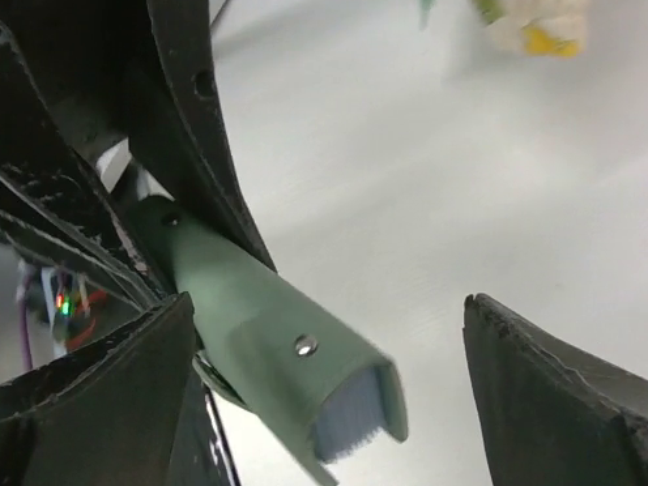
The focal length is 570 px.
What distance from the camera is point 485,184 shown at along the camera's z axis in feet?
1.500

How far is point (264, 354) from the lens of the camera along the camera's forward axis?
0.522 ft

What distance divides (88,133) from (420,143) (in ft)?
1.127

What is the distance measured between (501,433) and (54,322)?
0.488m

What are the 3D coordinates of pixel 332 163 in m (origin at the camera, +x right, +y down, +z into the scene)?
(0.008, -0.070, 0.504)

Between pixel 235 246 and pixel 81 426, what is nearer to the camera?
pixel 81 426

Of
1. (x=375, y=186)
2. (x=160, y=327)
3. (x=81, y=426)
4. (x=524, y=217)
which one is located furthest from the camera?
(x=375, y=186)

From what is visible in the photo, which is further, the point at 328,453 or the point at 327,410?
the point at 328,453

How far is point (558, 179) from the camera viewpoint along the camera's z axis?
0.442 m

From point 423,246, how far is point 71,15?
0.349 meters

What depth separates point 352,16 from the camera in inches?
21.81

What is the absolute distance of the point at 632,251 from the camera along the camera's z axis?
40.9cm

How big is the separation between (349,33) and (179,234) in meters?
0.416

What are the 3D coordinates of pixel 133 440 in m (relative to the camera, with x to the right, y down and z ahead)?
(-0.035, 0.037, 0.105)

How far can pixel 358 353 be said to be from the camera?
153 millimetres

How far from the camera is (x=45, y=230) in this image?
18.2 centimetres

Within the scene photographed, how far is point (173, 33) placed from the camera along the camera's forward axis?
0.150 metres

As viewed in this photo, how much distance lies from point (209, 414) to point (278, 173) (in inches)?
8.52

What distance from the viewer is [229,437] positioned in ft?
1.459

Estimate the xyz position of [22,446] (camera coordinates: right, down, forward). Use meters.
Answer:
(-0.036, 0.025, 0.068)

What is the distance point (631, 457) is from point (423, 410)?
14.21 inches

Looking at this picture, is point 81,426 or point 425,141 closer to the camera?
point 81,426

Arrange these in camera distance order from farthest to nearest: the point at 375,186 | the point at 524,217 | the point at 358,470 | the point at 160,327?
1. the point at 375,186
2. the point at 524,217
3. the point at 358,470
4. the point at 160,327
